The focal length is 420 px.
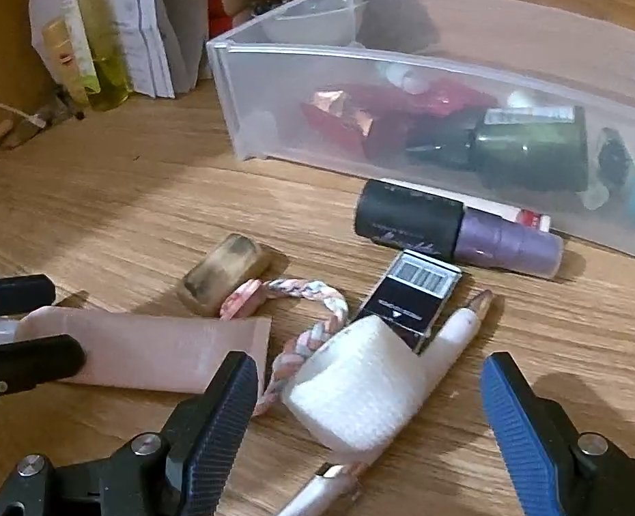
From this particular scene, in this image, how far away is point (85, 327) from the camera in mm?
157

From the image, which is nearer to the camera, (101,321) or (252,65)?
(101,321)

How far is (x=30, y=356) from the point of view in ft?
0.428

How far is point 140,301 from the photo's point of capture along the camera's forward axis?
18.6 centimetres

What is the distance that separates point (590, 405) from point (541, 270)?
6.1 centimetres

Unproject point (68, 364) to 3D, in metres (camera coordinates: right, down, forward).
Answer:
(-0.100, 0.042, 0.144)

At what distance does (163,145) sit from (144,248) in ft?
0.361

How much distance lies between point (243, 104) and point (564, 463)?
0.221m

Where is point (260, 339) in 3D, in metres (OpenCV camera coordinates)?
(-0.021, 0.030, 0.154)

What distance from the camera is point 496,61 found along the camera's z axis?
0.272m

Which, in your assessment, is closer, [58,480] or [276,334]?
[58,480]

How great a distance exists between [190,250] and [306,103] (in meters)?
0.093

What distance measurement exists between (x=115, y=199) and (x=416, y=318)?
0.201 m

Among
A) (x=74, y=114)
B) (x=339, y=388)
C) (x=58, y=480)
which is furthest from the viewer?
(x=74, y=114)

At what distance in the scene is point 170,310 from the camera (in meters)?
0.180

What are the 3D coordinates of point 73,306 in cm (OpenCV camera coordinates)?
(-12.6, 2.4, 19.0)

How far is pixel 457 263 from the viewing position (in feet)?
0.577

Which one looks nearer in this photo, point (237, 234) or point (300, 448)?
point (300, 448)

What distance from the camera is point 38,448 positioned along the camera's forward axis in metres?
0.136

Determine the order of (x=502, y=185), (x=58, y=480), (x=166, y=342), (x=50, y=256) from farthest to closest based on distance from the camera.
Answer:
(x=50, y=256)
(x=502, y=185)
(x=166, y=342)
(x=58, y=480)

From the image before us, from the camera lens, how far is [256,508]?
11.8 centimetres

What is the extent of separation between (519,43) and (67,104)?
1.423 feet

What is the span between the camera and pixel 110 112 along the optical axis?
1.155 feet
